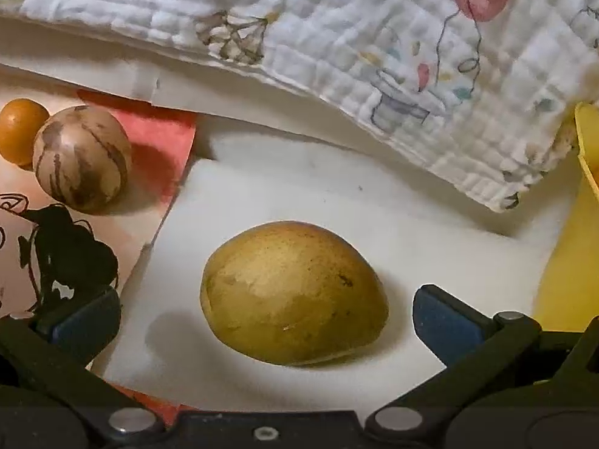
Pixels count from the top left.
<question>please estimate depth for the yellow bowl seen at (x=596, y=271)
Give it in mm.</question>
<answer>approx. 128 mm</answer>
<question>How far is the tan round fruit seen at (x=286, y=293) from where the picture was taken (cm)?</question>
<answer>approx. 14.0 cm</answer>
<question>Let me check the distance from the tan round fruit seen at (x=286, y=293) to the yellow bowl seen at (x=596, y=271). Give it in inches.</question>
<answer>approx. 4.4 in</answer>
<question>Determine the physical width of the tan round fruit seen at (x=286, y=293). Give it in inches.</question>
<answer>approx. 2.4 in</answer>
